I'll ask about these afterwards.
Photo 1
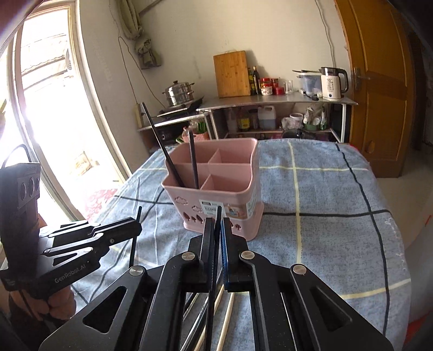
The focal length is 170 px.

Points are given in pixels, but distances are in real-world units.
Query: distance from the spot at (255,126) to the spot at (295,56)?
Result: 784 mm
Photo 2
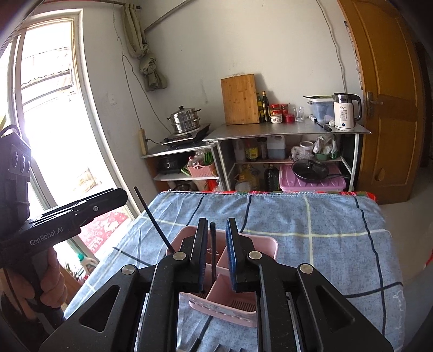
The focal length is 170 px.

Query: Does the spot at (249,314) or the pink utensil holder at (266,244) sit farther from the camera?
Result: the pink utensil holder at (266,244)
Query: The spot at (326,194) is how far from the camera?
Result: 399 mm
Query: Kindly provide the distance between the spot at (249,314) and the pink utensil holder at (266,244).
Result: 94 mm
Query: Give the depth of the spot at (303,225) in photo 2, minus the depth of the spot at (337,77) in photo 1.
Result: -345 mm
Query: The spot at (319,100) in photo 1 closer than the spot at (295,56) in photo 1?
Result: yes
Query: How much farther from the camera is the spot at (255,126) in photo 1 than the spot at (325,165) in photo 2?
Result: 382 mm
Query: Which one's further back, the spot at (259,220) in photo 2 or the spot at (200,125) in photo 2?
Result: the spot at (200,125) in photo 2
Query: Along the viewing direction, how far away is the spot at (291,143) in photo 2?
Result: 1340 mm
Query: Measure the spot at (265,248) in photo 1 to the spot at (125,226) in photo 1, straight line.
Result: 202 mm
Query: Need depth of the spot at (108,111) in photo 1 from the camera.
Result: 1090 mm
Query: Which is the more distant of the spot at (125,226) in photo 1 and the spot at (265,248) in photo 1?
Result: the spot at (265,248) in photo 1
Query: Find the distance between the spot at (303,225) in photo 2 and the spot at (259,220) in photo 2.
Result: 115 mm
